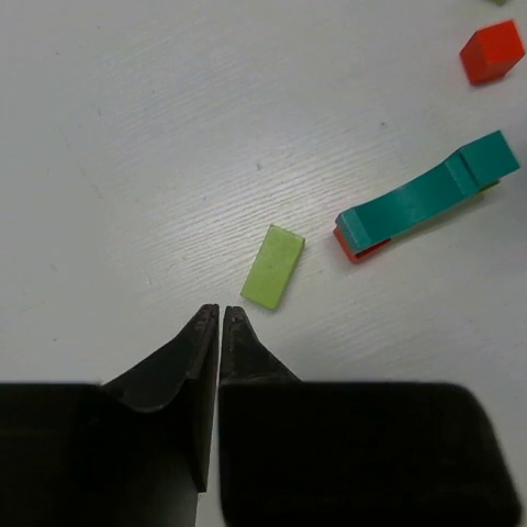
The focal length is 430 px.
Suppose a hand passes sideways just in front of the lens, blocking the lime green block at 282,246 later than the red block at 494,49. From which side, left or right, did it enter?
Right
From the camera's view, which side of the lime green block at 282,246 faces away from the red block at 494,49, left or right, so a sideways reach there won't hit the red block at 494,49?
Left
